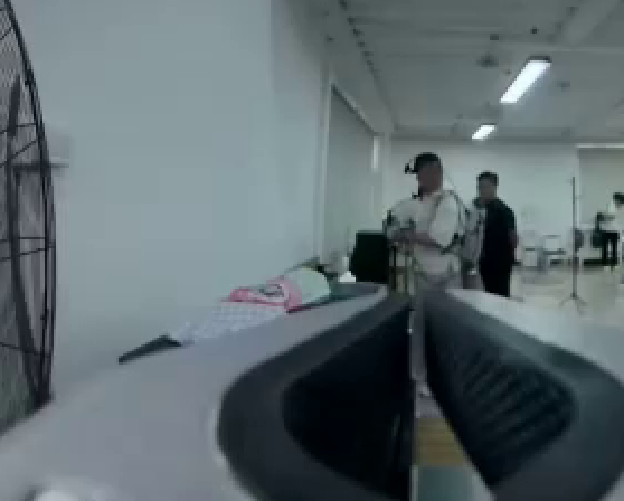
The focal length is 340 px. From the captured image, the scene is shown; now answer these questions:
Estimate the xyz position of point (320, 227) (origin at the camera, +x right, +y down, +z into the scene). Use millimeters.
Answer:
(61, -164, 2501)

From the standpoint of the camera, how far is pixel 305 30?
6.119 feet

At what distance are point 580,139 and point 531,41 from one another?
3341 mm

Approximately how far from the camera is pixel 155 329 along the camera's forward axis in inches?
45.61

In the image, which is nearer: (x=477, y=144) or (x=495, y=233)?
(x=495, y=233)

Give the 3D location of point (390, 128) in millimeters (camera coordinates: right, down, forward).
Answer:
(1247, -1961, 5187)

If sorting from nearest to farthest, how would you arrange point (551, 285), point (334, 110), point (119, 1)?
point (119, 1) < point (334, 110) < point (551, 285)

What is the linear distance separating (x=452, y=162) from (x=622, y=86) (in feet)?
9.17

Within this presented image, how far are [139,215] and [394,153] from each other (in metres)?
4.88

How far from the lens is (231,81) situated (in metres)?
1.30

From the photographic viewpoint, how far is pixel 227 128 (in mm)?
1350

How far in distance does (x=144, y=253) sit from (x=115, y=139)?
1.156 feet

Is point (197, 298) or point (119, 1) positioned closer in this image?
point (119, 1)

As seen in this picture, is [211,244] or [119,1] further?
[211,244]

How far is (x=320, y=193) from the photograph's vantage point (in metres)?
2.45

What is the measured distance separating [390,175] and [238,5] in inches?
179.56

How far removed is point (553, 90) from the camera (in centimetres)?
306.1

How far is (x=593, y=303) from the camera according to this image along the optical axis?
11.001 ft

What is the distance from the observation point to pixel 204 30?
1066mm

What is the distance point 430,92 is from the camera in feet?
12.43

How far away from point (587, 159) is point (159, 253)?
570.4 centimetres

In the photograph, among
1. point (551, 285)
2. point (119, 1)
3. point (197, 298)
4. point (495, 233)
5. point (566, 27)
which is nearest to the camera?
point (119, 1)

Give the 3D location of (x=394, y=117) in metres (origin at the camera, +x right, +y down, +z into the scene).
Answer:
(1.321, -2.151, 5.139)
